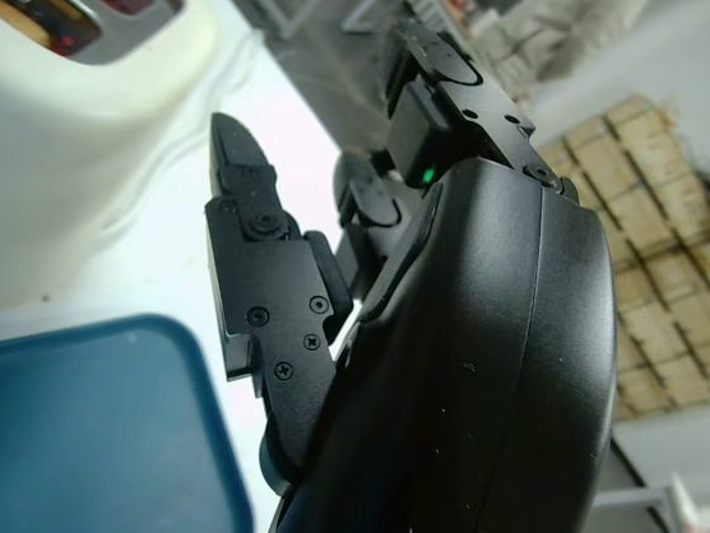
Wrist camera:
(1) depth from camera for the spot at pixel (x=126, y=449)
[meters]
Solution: 0.207m.
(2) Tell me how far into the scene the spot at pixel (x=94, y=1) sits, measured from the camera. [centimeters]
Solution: 12.8cm.
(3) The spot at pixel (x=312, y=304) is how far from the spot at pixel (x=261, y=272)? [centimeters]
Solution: 1.2cm.
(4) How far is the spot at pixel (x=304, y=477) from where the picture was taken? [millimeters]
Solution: 61mm.
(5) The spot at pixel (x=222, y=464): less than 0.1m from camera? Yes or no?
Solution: No.
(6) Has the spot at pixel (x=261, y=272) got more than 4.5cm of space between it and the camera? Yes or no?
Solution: Yes.
